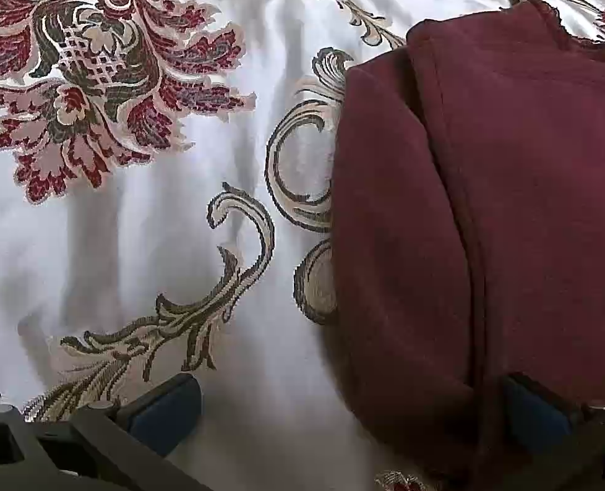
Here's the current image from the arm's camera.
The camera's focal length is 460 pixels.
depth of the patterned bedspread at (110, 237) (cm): 17.4
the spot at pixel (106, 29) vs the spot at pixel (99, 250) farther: spot at pixel (106, 29)
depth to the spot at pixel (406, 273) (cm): 16.7
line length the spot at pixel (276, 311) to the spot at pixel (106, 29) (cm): 16.5
